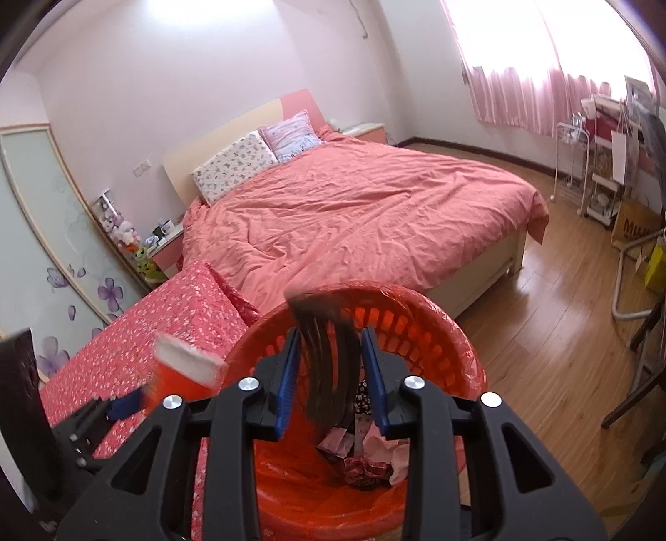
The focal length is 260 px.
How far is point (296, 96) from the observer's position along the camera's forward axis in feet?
6.354

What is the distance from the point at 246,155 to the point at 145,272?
4.608 ft

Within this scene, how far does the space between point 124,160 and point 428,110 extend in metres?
3.010

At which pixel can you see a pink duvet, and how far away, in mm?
(354, 208), 962 mm

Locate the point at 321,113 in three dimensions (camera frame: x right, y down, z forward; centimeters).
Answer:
(-10.1, -153.4, 216.2)

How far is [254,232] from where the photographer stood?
1.120 meters

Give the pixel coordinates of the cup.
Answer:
(183, 368)

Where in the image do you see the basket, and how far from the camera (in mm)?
[433, 329], 226 mm

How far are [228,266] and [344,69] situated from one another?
2331 millimetres

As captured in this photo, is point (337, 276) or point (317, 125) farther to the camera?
point (317, 125)

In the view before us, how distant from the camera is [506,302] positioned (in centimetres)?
90.1

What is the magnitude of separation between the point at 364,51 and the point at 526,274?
102.31 inches

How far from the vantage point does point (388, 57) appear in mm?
2068

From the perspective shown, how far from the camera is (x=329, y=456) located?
0.342 metres

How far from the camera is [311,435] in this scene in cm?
35.8

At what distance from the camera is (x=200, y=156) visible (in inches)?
71.58

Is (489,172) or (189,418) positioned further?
(489,172)

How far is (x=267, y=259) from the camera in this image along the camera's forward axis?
87.7 cm

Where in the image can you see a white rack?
(600, 183)

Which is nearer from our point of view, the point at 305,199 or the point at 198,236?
the point at 305,199

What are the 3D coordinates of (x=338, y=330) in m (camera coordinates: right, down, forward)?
(0.003, 0.028, 0.121)

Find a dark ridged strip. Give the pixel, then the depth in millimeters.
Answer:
(329, 354), 123 millimeters
